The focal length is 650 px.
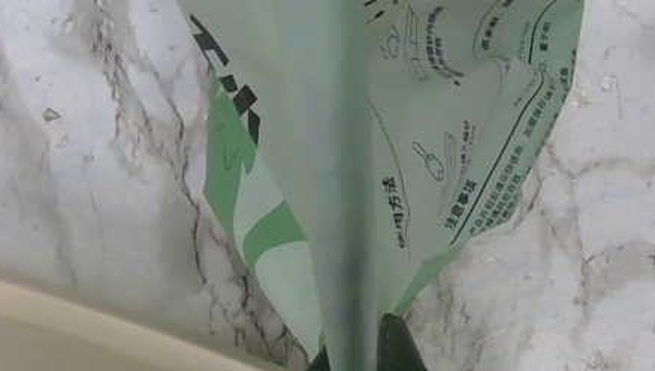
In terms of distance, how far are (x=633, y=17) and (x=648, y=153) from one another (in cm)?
6.3

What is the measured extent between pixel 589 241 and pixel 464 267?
0.06 meters

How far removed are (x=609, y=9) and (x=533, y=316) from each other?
0.15m

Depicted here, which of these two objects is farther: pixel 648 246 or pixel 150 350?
pixel 648 246

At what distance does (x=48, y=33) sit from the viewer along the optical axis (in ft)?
1.04

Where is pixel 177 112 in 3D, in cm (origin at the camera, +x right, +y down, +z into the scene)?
(-6.8, -3.3, 31.2)

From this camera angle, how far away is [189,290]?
0.32m

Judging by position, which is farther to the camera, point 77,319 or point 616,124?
point 616,124

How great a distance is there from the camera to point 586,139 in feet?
0.96

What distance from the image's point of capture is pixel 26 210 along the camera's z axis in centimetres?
32.2

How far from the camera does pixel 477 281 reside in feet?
0.99

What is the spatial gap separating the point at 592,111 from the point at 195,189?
18.9cm

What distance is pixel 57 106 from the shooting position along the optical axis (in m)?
0.32

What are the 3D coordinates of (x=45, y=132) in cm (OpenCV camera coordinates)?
(-12.8, -2.4, 31.9)

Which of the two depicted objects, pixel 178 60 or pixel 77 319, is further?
pixel 178 60

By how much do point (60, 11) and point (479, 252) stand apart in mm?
221

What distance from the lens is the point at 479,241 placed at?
0.30 metres

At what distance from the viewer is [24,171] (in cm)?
32.1

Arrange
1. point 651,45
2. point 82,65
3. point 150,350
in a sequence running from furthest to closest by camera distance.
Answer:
point 82,65 > point 651,45 > point 150,350

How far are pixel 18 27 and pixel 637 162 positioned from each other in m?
0.29

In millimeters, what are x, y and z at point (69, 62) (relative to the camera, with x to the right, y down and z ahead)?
(-116, -55, 317)

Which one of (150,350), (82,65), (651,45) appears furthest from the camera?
(82,65)

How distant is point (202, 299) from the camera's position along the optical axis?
315 mm
